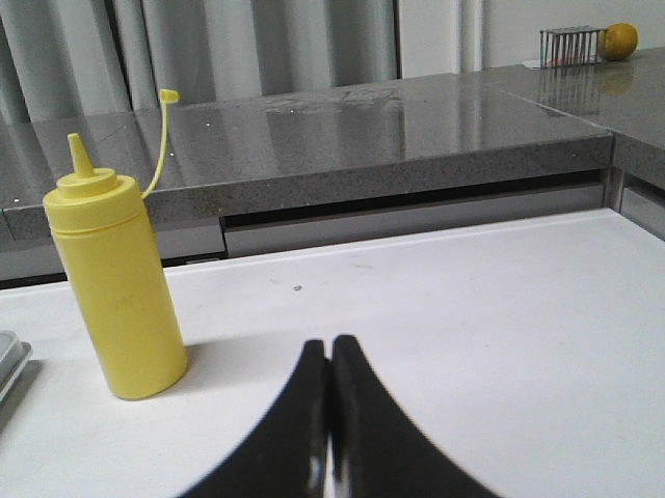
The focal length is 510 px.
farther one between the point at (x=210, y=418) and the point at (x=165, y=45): the point at (x=165, y=45)
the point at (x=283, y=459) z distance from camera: 7 centimetres
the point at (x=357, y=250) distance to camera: 59 centimetres
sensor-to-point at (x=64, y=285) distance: 59 centimetres
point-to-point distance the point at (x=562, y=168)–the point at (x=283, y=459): 60 centimetres
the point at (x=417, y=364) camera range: 40 centimetres
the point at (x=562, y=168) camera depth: 59 centimetres
